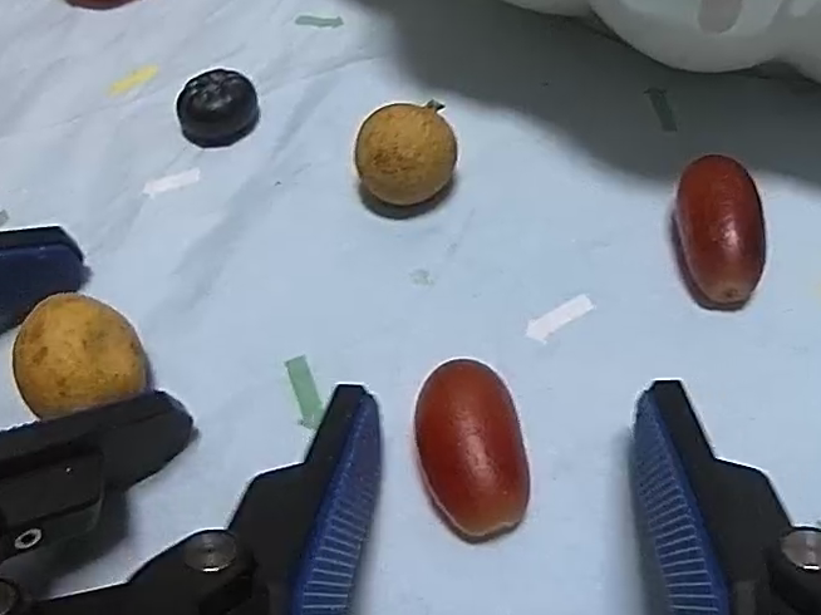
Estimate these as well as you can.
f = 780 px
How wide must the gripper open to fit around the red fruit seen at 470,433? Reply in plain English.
The width of the red fruit seen at 470,433 is 17 mm.

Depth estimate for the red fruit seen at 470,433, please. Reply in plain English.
Relative to the camera, the red fruit seen at 470,433 sits at a depth of 118 mm.

